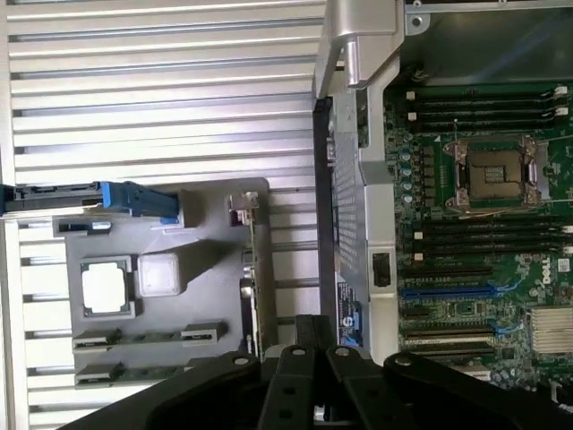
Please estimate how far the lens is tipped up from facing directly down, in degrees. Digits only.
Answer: 1
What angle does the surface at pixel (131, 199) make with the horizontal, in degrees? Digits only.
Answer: 87
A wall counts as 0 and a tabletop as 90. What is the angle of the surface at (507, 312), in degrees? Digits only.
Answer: 90
